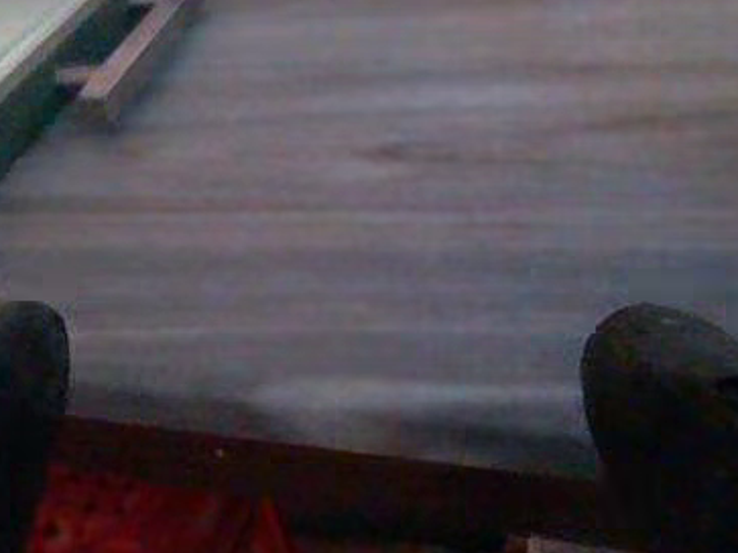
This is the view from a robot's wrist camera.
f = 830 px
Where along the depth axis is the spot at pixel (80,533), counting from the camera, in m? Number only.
0.45

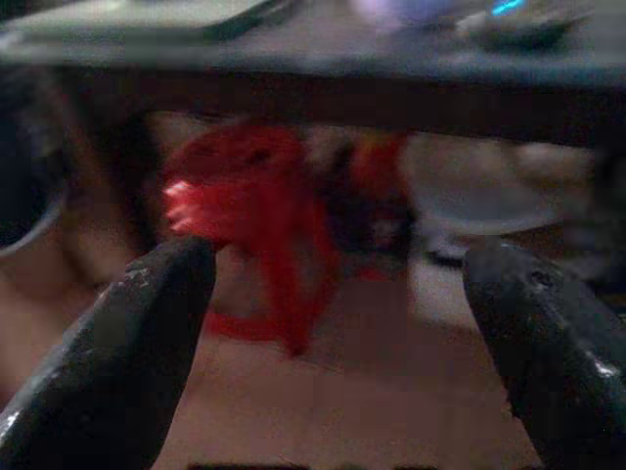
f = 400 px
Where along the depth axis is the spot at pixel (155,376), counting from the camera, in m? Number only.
0.07

